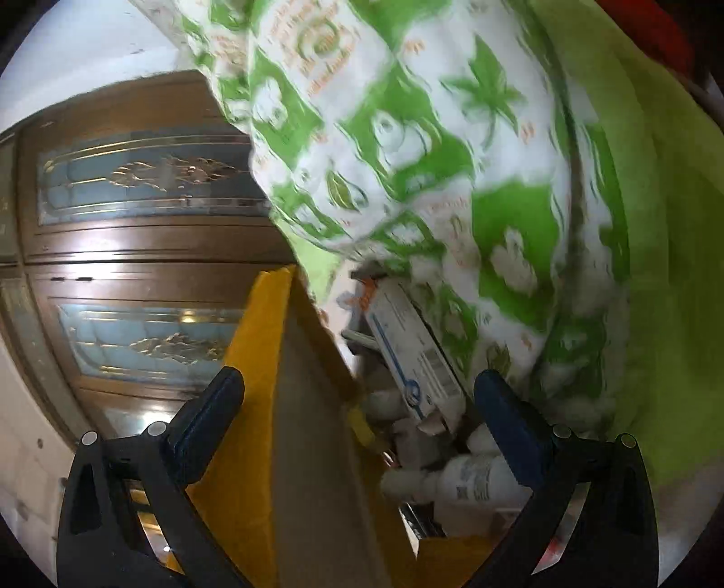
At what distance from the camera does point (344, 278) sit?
0.390 metres

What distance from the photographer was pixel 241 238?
100.8 centimetres

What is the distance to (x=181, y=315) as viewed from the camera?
1068mm

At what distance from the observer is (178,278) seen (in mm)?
992

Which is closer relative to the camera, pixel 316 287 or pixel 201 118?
pixel 316 287

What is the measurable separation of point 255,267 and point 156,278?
0.458m

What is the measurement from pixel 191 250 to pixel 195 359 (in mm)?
561

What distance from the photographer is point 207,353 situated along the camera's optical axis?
3.918 feet

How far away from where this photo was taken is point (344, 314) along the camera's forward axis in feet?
1.274

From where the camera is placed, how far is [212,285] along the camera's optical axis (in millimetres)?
1053

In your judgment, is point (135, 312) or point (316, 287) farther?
point (135, 312)

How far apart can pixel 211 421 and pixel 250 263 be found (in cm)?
107.5

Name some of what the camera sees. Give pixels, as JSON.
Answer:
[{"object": "open box", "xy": [317, 452]}, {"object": "carton", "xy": [416, 362]}]

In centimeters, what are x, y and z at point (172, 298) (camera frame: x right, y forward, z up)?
(-81.2, 101.6, -1.2)

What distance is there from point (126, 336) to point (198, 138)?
98.4cm

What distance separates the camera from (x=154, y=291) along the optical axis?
3.202 feet

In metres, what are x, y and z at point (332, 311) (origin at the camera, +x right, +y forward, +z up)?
(-0.042, 0.440, -0.026)
